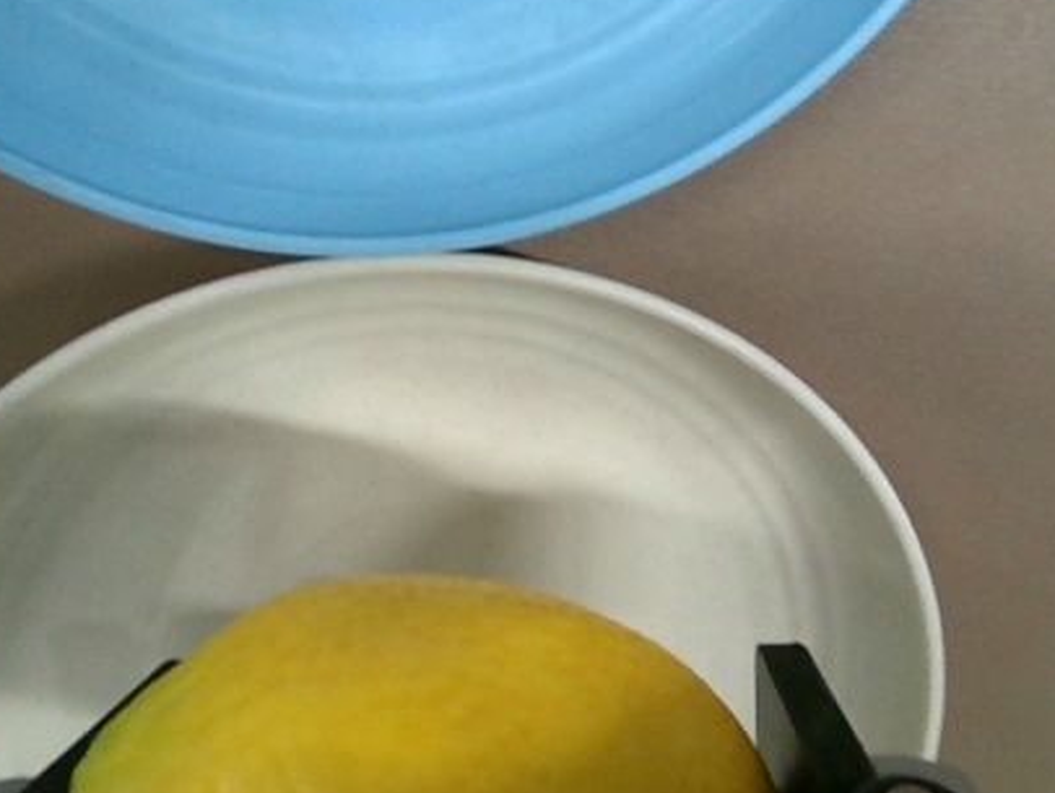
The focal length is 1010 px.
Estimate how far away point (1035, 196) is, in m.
0.194
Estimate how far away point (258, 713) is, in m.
0.110
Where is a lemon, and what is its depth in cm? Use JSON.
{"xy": [385, 747], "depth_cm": 10.7}
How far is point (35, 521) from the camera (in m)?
0.184
